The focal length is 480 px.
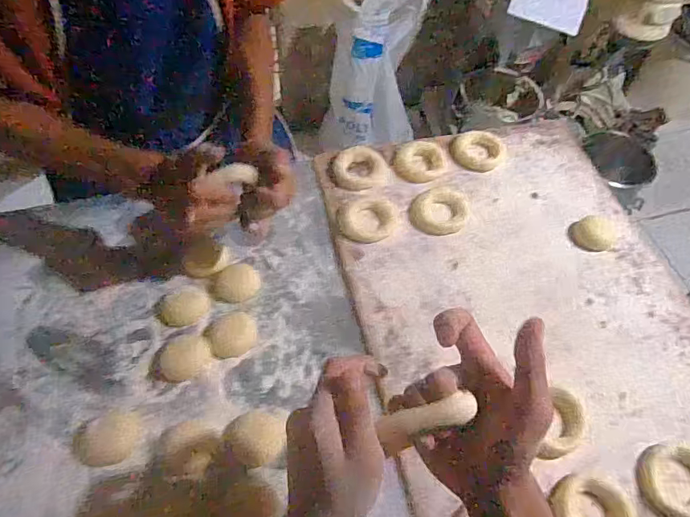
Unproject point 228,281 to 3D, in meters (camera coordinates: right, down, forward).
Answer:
(-0.154, 0.030, 0.638)

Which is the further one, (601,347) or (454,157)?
(454,157)

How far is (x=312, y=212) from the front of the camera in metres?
0.703

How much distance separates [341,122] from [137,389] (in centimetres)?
145.7

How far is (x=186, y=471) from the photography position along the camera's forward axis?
0.514 meters

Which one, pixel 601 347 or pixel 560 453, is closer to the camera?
pixel 560 453

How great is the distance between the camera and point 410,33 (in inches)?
65.73

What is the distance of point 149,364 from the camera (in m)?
0.577

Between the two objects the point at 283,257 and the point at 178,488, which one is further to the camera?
the point at 283,257

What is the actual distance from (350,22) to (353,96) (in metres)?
0.247

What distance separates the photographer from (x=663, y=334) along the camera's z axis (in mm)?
619

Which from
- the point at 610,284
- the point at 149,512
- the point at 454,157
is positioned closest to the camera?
the point at 149,512

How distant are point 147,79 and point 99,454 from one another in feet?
1.453

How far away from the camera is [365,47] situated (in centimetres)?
163.7

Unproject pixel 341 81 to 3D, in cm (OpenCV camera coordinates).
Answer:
(-1.1, -63.5, 172.5)

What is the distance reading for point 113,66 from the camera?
0.570m

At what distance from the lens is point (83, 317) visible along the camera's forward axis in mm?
600

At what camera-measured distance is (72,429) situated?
53.1 cm

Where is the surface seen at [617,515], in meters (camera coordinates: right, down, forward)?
(0.278, 0.263, 0.492)

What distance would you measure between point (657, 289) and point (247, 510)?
0.588 metres

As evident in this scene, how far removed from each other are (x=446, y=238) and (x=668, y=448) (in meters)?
0.354

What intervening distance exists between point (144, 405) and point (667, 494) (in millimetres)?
576

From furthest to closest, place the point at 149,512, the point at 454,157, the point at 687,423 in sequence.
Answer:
the point at 454,157 → the point at 687,423 → the point at 149,512
